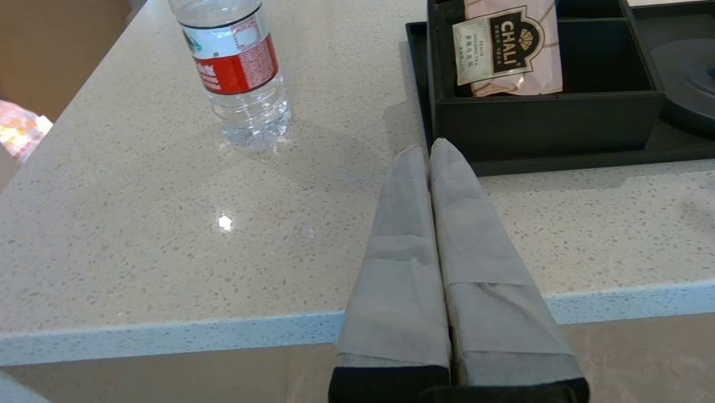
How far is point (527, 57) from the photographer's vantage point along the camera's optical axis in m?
0.333

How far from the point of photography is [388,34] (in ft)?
1.776

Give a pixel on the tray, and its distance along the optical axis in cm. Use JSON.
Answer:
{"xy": [570, 164], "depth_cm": 35.2}

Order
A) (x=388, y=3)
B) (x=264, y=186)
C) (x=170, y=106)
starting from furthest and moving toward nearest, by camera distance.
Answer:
(x=388, y=3) → (x=170, y=106) → (x=264, y=186)

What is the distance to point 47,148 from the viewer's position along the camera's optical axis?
448mm

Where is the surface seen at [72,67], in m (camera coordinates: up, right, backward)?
(0.582, -1.235, -2.082)

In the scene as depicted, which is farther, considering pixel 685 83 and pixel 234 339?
pixel 685 83

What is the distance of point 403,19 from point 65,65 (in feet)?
6.539

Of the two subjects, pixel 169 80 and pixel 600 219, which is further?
pixel 169 80

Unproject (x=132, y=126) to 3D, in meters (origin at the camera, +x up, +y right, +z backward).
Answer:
(0.072, -0.215, -0.459)

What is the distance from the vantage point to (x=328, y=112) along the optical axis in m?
0.444

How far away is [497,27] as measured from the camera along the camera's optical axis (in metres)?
0.346

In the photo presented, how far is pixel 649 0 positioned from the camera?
54.5 cm

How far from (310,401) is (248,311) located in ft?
2.756

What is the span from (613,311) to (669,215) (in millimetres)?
85

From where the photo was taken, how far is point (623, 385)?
1112 millimetres

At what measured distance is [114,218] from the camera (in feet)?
1.239

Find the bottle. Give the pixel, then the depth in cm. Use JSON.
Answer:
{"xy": [229, 44], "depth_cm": 34.0}

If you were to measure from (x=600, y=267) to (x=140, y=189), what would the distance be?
35.6 centimetres
